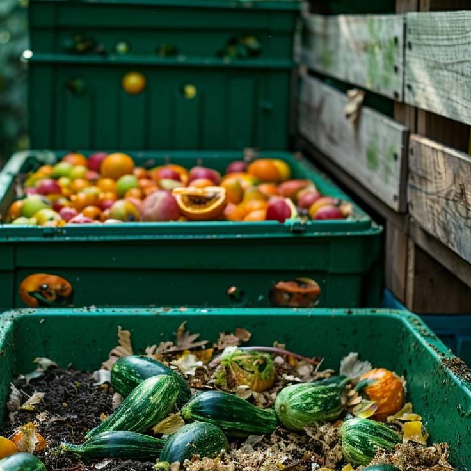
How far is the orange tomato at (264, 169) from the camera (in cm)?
327.3
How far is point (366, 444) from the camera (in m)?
1.71
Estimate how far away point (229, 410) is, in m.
1.81
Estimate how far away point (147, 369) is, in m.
1.94
